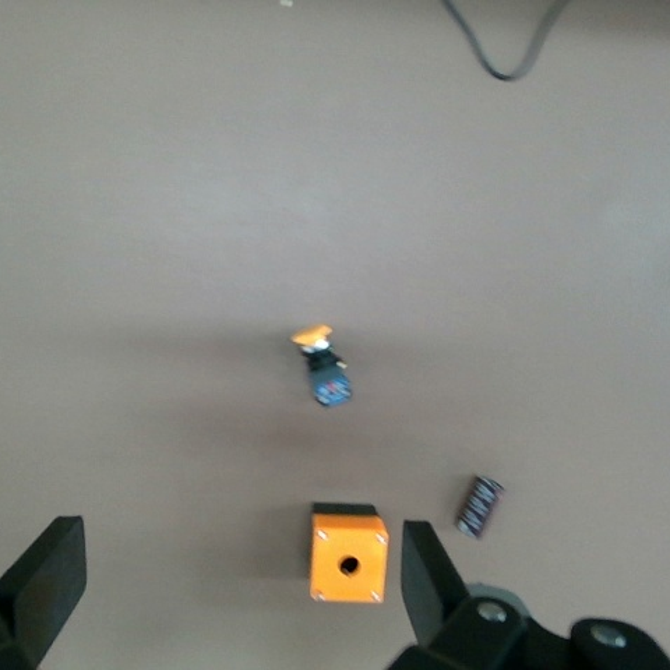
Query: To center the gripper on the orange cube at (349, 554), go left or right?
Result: Right.
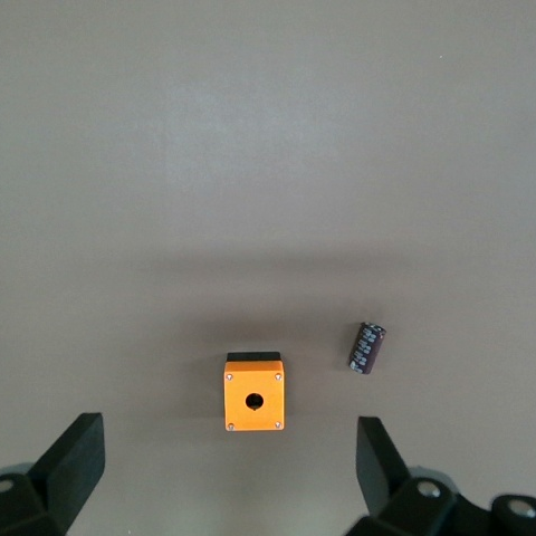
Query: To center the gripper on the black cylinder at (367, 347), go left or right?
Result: Right.
